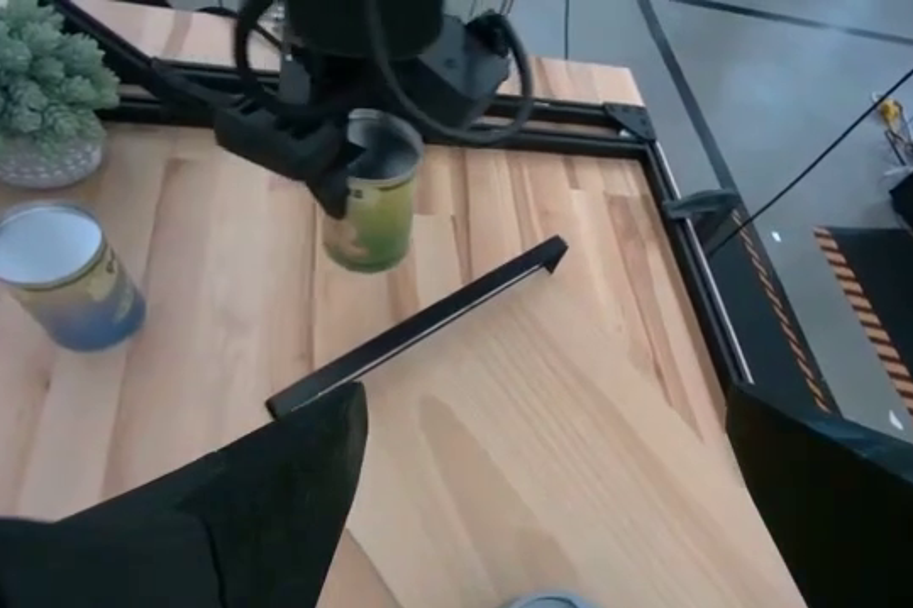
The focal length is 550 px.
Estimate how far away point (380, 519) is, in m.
0.28
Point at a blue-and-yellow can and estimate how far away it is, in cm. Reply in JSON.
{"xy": [46, 253], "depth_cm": 35.2}
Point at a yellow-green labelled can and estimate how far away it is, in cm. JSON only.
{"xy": [366, 236], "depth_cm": 38.6}
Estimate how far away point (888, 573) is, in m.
0.07
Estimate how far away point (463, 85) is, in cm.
28.4
